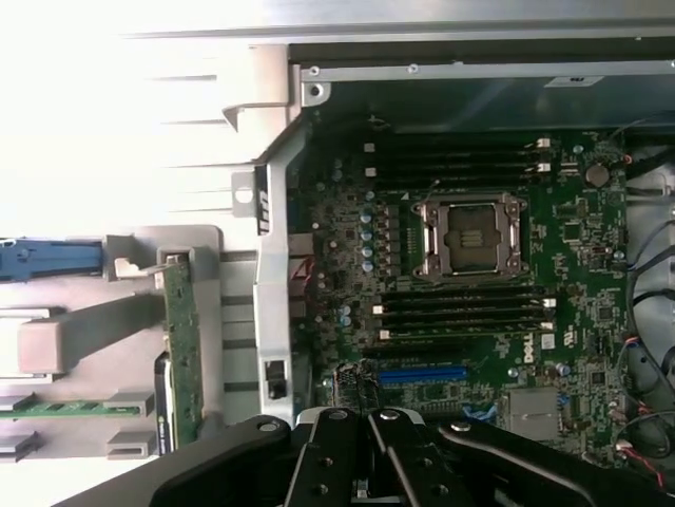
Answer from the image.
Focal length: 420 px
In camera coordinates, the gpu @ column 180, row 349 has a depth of 312 millimeters.
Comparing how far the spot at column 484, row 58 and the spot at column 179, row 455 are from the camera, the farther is the spot at column 484, row 58.
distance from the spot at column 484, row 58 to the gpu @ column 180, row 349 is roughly 277 millimeters
